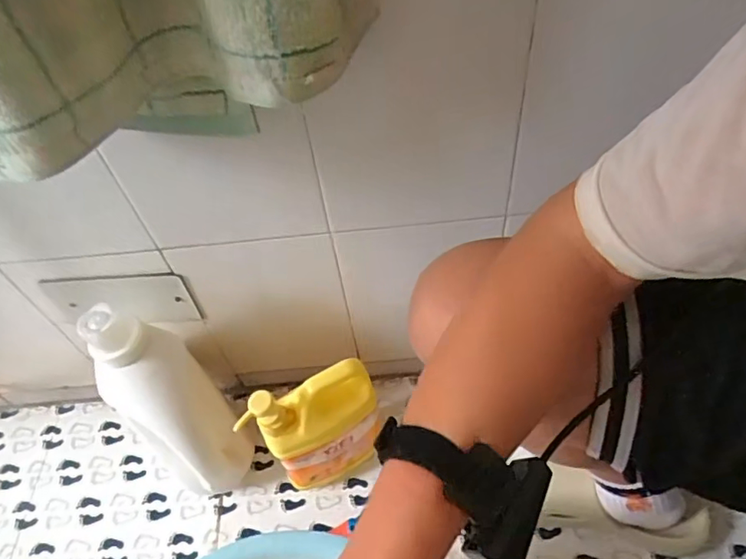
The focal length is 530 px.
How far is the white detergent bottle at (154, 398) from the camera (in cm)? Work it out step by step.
Endpoints: (96, 305), (234, 489)
Actual size: about 28.7 cm
Apparent size = sqrt((234 - 96)^2 + (489 - 305)^2) = 230 px
Depth = focal length * actual size / apparent size = 530 * 28.7 / 230 = 66.1 cm
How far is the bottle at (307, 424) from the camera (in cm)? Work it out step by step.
Endpoints: (233, 430), (372, 381)
Actual size: about 19.7 cm
Apparent size = sqrt((372 - 233)^2 + (430 - 381)^2) = 147 px
Depth = focal length * actual size / apparent size = 530 * 19.7 / 147 = 71.0 cm
